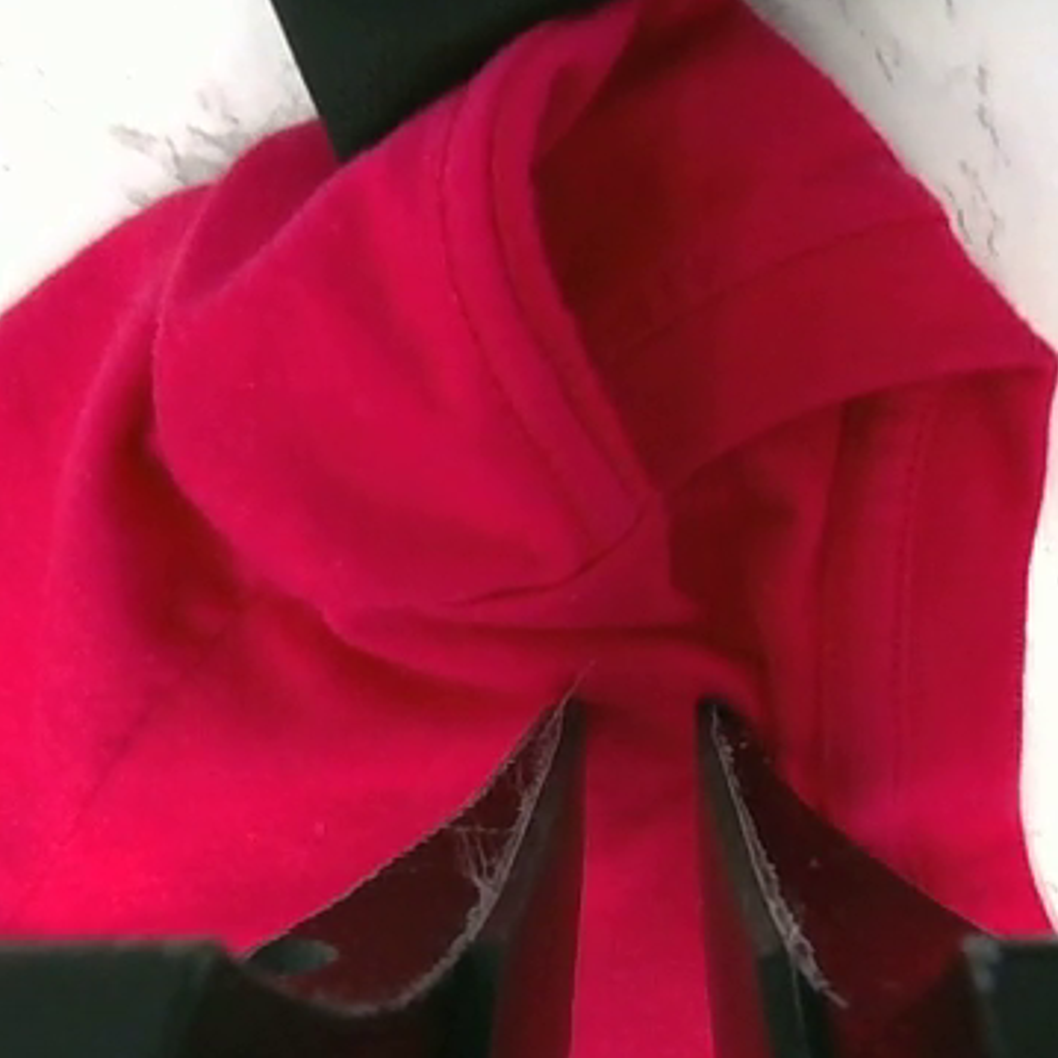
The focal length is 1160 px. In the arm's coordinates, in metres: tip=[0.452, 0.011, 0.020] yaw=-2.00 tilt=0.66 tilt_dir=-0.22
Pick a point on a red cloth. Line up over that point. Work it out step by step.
Red cloth: pixel (30, 632)
Going straight down, the gripper lands at: (636, 738)
Gap right in the image ≈ -0.086 m
Gap up in the image ≈ 0.011 m
Image right, in the arm's axes = (cos(yaw), sin(yaw)) = (cos(-2.00), sin(-2.00)) = (-0.416, -0.909)
Image up, in the arm's axes = (-sin(yaw), cos(yaw)) = (0.909, -0.416)
Move = gap right × image right + gap up × image up = -0.086 × (-0.416, -0.909) + 0.011 × (0.909, -0.416) = (0.046, 0.074) m
New position = tip + move = (0.452, 0.011) + (0.046, 0.074) = (0.498, 0.085) m
Length of the move = √(0.046² + 0.074²) = 0.087 m
Lined up already (within 0.02 m)? 0.087 ≥ 0.02, so no
